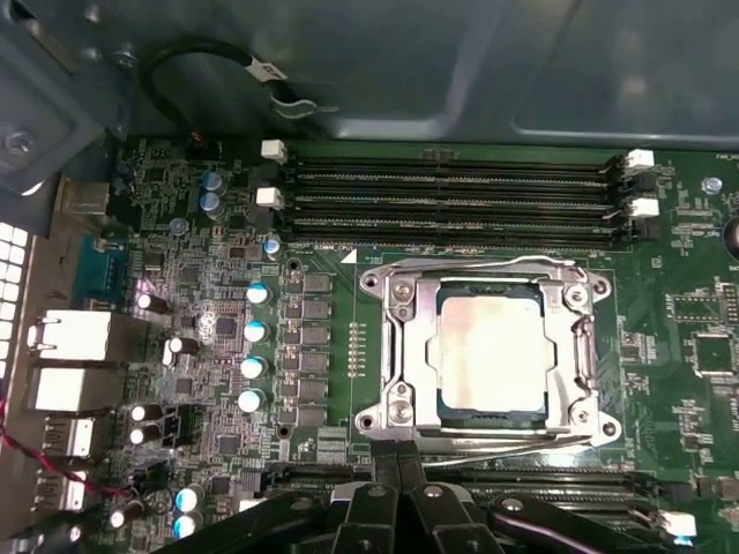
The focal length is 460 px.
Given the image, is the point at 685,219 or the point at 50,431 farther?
the point at 685,219

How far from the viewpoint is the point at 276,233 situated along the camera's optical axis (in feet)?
0.614

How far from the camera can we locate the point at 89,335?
15.5 centimetres

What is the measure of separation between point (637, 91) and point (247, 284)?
0.164 metres

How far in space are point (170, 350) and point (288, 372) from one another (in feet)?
0.150

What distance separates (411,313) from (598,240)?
0.276 feet

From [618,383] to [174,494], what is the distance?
0.177 metres

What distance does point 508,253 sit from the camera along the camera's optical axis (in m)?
0.190

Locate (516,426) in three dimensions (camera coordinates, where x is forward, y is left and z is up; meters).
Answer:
(0.174, -0.057, -0.055)

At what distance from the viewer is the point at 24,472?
152 millimetres

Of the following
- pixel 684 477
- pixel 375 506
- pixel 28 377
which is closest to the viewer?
pixel 375 506

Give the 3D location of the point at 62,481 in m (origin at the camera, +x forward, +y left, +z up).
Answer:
(0.159, 0.107, -0.070)

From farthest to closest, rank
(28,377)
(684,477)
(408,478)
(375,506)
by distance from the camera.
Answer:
(684,477)
(28,377)
(408,478)
(375,506)

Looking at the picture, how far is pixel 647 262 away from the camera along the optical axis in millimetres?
190

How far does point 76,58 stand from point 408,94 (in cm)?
10.9

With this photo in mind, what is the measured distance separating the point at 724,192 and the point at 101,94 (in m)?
0.247

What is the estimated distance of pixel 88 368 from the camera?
0.156 metres

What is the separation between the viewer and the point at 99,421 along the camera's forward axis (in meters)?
0.167

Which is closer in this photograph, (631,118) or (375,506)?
(375,506)

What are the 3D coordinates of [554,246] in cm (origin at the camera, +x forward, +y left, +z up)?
(18.8, -7.7, 1.5)

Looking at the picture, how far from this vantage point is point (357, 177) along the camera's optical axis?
19.5 centimetres

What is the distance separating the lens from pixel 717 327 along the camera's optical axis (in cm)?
18.5
